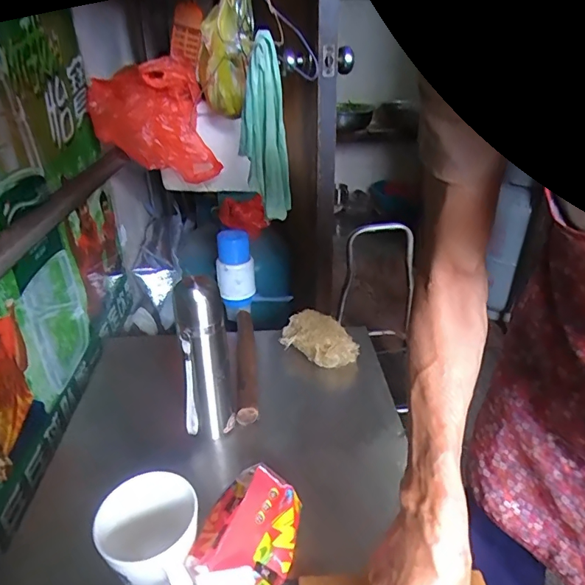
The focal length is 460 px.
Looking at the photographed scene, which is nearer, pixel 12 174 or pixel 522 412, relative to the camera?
pixel 522 412

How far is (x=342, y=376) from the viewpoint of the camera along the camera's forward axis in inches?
31.92

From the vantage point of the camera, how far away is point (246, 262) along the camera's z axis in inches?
39.16

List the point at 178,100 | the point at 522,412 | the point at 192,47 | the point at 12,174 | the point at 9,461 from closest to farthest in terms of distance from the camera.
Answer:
the point at 522,412, the point at 9,461, the point at 12,174, the point at 178,100, the point at 192,47

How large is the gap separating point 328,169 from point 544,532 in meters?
0.817

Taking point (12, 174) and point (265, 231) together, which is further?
point (265, 231)

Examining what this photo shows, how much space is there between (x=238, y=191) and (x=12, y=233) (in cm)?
65.4

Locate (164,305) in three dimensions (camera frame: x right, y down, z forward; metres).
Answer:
(-0.359, 0.036, 1.288)

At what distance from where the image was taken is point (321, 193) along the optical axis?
1123 mm

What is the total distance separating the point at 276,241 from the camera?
124.4 cm

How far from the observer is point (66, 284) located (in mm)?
853

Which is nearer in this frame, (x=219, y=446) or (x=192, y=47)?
(x=219, y=446)

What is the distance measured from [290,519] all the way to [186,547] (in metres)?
0.113

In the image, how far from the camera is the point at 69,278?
2.850 feet

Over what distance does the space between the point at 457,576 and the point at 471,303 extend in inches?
8.62

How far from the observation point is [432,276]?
15.87 inches

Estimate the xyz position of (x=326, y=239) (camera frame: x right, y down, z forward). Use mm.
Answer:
(86, -135, 1173)

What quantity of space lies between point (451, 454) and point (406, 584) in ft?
0.337

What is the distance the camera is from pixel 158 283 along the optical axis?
1.262m

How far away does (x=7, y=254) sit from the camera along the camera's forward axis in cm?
55.5

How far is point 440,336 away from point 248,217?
852 millimetres

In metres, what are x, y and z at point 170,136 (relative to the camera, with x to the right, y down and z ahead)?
(-0.269, -0.343, 1.010)

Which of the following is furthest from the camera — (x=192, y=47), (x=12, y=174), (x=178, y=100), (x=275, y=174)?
(x=192, y=47)
